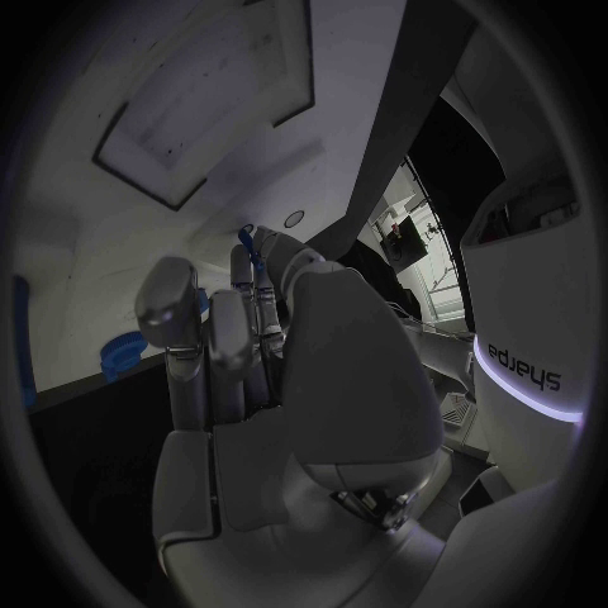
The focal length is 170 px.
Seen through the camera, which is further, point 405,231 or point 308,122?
point 405,231

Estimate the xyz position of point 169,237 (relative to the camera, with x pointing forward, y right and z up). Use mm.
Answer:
(85, -80, 33)

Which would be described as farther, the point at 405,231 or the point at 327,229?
the point at 405,231

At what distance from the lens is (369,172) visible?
0.16m

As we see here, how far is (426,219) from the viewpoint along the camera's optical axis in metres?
2.28

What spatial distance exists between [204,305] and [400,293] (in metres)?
1.56

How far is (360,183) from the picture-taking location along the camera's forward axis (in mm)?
174

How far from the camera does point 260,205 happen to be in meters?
0.11

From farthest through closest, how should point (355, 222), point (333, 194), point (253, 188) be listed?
point (355, 222)
point (333, 194)
point (253, 188)

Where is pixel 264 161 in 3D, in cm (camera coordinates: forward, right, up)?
(8.2, -1.9, 6.3)

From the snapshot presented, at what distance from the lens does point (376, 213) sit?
1329 millimetres

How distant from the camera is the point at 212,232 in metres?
0.10

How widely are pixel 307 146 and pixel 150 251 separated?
11.0 cm

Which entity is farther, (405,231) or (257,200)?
(405,231)

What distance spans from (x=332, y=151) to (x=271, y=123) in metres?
0.07

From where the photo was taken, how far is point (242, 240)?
123 millimetres

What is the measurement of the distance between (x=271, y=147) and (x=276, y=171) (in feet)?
0.05

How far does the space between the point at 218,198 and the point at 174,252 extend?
1.80 inches

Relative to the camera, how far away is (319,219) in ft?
0.66

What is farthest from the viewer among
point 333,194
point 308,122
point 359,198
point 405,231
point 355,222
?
point 405,231

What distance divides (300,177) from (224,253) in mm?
79

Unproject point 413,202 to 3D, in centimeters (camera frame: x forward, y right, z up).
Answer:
(198.0, 165.6, 117.3)

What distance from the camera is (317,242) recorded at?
0.29m
